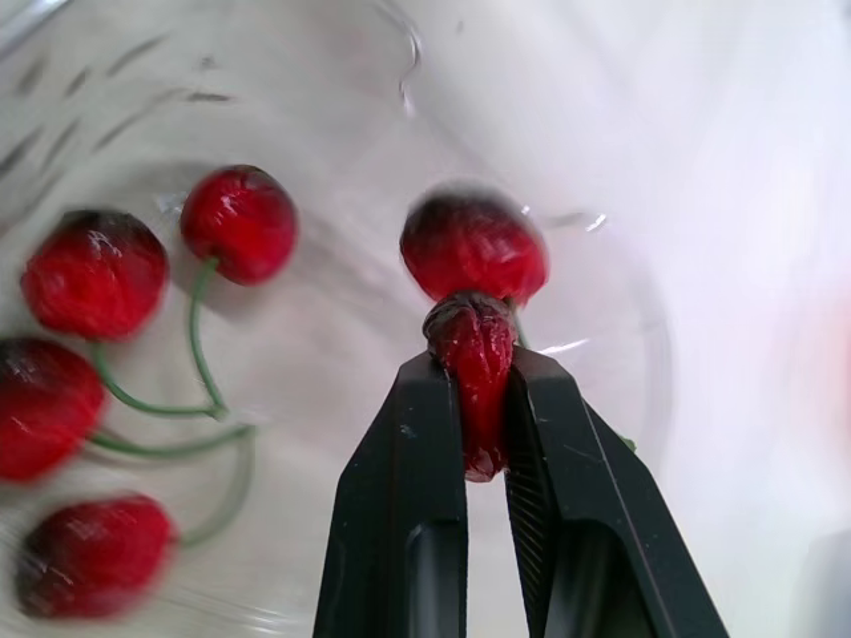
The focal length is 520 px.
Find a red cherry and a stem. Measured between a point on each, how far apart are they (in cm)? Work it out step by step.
Red cherry: at (237, 219), depth ≈ 13.1 cm
Stem: at (196, 537), depth ≈ 13.7 cm
Difference in the image plane ≈ 8.5 cm
Depth difference = 13.7 - 13.1 = 0.6 cm
Distance = sqrt(difference in the image plane^2 + depth difference^2) = sqrt(8.5^2 + 0.6^2) = 8.5 cm
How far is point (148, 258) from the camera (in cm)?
12.2
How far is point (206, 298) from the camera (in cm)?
14.3
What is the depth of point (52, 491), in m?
0.122
